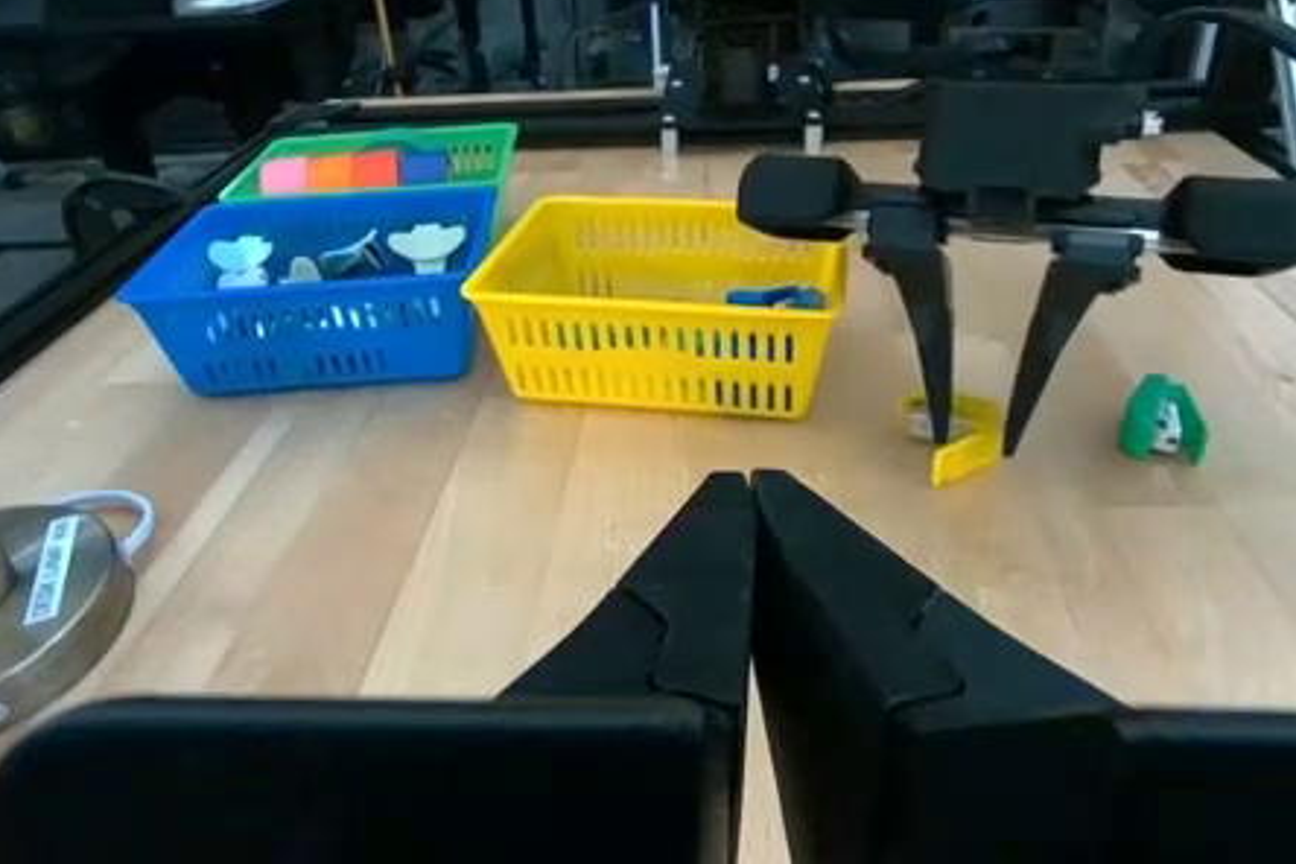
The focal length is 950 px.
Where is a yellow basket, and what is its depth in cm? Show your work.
Pixel: (570, 305)
Edge pixels: (465, 289), (834, 316)
Apparent span = sqrt((834 - 465)^2 + (316 - 289)^2) = 370 px
True span: about 14.8 cm
Depth = focal length * true span / apparent span = 950 * 14.8 / 370 = 38.0 cm
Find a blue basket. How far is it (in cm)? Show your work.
Pixel: (369, 328)
Edge pixels: (130, 306), (462, 281)
Apparent span = sqrt((462 - 130)^2 + (306 - 281)^2) = 333 px
True span: about 13.9 cm
Depth = focal length * true span / apparent span = 950 * 13.9 / 333 = 39.7 cm
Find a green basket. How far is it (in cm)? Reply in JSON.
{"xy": [474, 144], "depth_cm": 58.6}
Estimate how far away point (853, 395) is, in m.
0.399
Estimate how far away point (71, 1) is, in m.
2.052
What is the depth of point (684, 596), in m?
0.072
